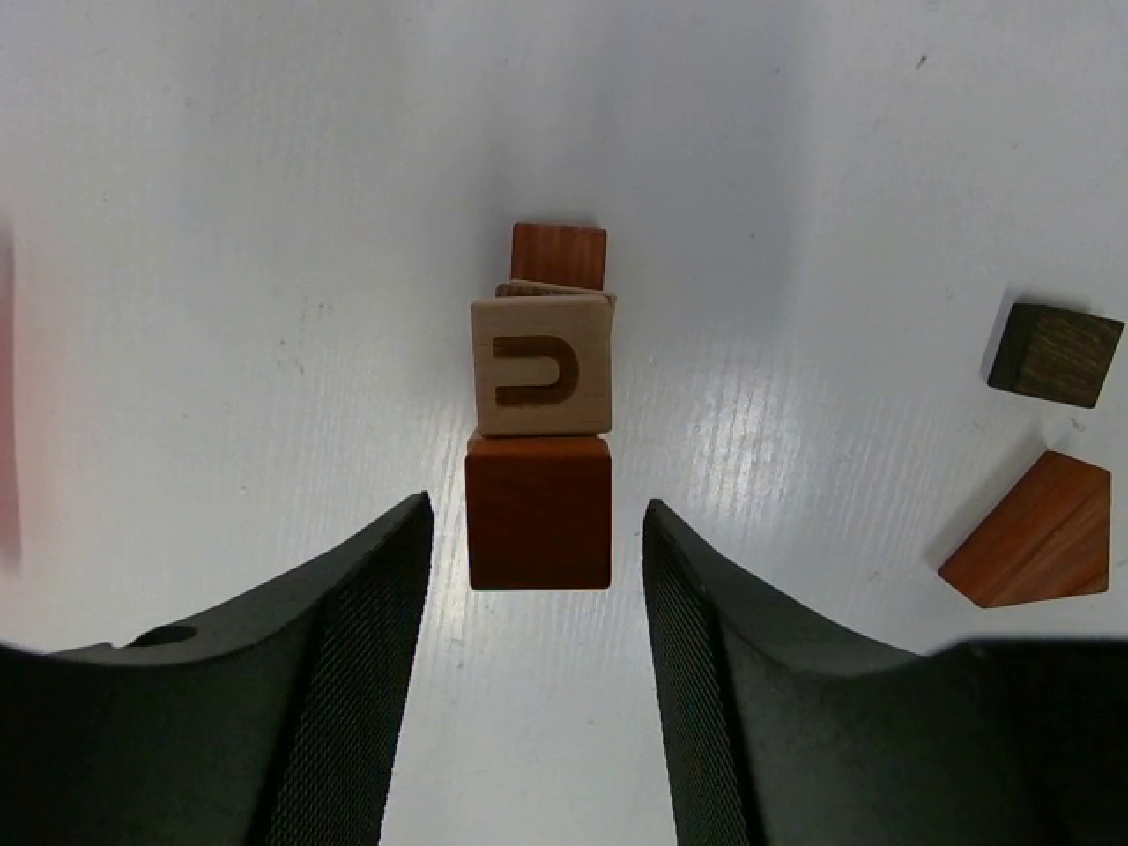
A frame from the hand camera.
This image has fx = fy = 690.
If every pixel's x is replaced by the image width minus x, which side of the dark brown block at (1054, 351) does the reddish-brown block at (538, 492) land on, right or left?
Right

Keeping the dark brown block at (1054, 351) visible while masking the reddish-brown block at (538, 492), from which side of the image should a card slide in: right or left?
Left

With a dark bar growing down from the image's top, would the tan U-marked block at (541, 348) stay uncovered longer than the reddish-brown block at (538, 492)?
No

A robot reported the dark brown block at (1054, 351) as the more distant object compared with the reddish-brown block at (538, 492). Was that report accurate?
Yes

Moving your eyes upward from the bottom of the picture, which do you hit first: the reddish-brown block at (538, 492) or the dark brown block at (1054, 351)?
The reddish-brown block

